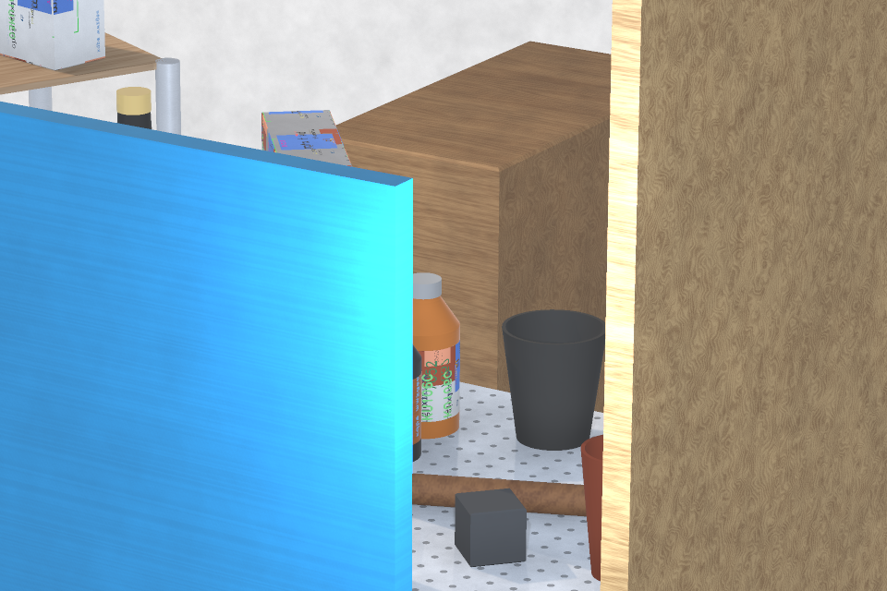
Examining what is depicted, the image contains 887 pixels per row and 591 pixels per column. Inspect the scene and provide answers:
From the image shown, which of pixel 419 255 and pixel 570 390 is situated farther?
pixel 419 255

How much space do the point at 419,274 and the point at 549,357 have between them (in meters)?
0.137

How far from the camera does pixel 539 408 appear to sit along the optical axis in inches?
118.16

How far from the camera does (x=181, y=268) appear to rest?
2302 millimetres

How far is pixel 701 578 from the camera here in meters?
2.437

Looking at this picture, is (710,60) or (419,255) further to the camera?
(419,255)

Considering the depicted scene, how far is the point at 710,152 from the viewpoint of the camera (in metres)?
2.336

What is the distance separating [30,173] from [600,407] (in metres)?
2.285

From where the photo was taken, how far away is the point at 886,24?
2537 mm

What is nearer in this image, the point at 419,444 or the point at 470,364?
the point at 419,444

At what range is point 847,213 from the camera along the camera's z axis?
8.324 feet

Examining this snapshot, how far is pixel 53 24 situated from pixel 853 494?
31.05 inches

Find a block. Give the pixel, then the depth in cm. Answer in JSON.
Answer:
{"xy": [490, 527], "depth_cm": 277.9}

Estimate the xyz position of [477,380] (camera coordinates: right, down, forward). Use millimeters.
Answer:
(40, 101, 4348)

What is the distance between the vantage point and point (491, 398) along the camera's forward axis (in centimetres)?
313.1

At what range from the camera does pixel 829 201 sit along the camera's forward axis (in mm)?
2507

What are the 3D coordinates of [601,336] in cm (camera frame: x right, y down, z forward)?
(12.8, 3.3, 299.3)

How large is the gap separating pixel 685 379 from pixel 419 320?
2.215 feet
